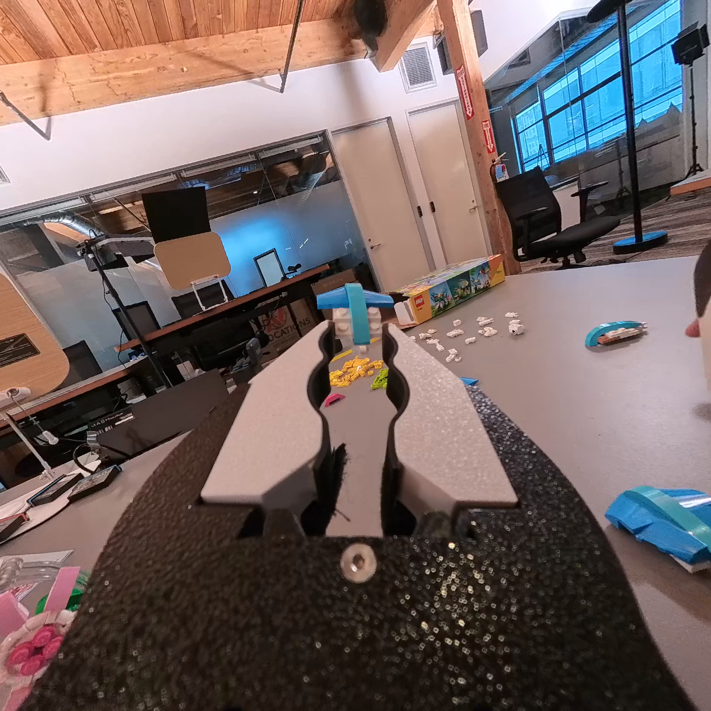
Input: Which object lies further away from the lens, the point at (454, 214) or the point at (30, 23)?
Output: My answer is the point at (454, 214).
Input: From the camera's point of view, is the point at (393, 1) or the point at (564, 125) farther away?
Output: The point at (564, 125) is deeper.
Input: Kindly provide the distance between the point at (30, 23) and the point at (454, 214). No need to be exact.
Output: My estimate is 4.8m.
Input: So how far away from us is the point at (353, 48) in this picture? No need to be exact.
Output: I'd estimate 3.6m.
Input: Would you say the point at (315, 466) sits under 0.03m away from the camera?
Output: No.
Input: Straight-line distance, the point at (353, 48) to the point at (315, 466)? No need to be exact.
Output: That's roughly 5.2m.
